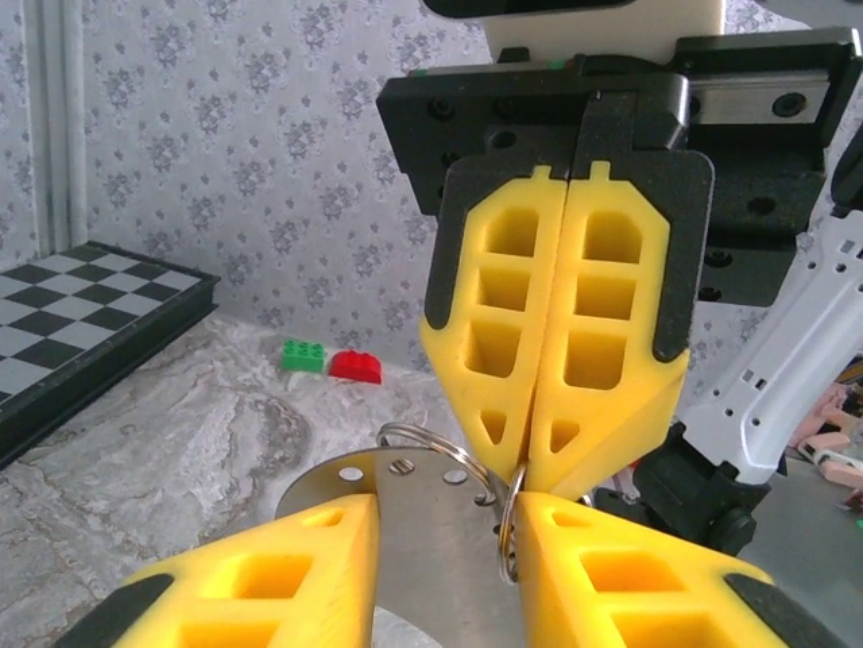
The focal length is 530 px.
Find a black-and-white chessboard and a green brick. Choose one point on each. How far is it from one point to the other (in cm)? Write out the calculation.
Black-and-white chessboard: pixel (88, 311), depth ≈ 53.6 cm
Green brick: pixel (301, 357), depth ≈ 61.3 cm
Offset in the image plane ≈ 20.6 cm
Depth offset = 61.3 - 53.6 = 7.7 cm
Straight-line distance = sqrt(offset in the image plane^2 + depth offset^2) = sqrt(20.6^2 + 7.7^2) = 22.0 cm
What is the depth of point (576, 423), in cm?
9.5
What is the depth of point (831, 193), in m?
0.36
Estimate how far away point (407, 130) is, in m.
0.13
